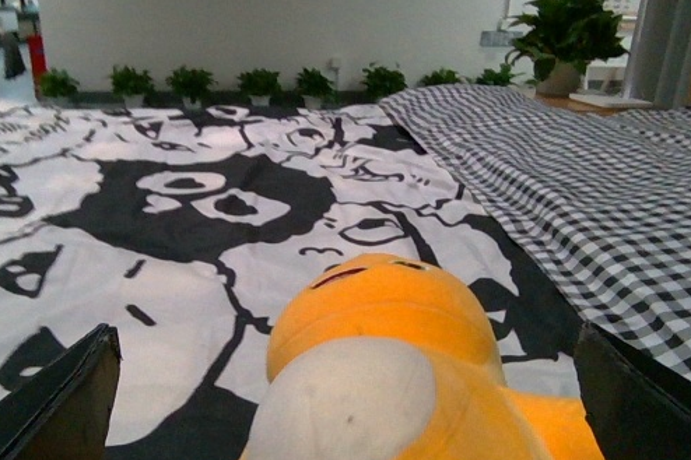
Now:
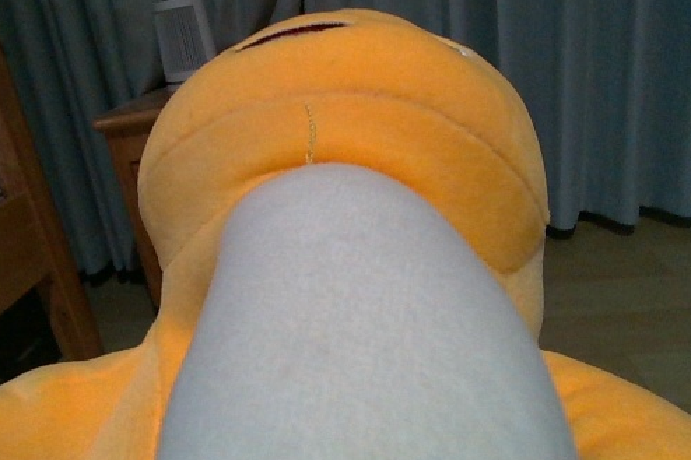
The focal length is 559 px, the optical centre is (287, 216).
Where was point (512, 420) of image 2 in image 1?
on the gripper
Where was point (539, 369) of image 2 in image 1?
on the gripper
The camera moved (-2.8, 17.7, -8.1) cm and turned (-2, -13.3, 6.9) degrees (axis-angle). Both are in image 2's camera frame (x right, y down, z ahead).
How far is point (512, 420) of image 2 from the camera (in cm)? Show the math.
Same point in image 1: it moves with the camera, so can't triangulate
Estimated depth: about 7.1 cm
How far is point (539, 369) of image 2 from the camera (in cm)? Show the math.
Same point in image 1: it moves with the camera, so can't triangulate
Estimated depth: about 8.2 cm
